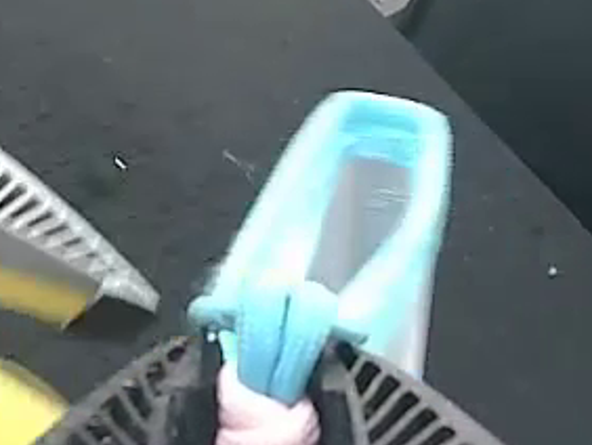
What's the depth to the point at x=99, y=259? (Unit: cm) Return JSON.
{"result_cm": 20.7}
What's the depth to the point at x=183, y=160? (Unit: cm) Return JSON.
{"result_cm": 48.0}
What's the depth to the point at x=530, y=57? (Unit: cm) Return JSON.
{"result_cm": 75.6}
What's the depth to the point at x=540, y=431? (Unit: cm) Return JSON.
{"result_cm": 43.0}
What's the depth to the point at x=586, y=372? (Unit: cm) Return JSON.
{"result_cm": 46.4}
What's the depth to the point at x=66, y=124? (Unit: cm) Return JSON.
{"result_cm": 47.2}
